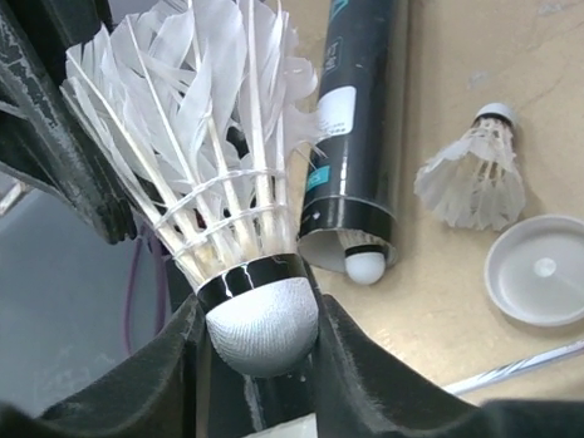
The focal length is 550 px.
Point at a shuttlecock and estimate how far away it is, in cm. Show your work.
Pixel: (467, 182)
Edge pixels: (453, 143), (520, 212)
Span in the image = √((520 - 453)² + (212 - 143)²) = 96 px
Physical span ≈ 5.9 cm
Distance from the camera = focal length × physical span / span in the image = 550 × 5.9 / 96 = 33.8 cm
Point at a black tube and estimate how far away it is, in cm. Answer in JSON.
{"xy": [353, 181], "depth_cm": 35.4}
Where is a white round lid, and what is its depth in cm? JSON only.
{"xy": [549, 264], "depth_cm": 30.4}
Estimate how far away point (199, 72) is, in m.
0.116
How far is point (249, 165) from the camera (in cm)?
12.1
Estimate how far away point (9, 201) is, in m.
0.881
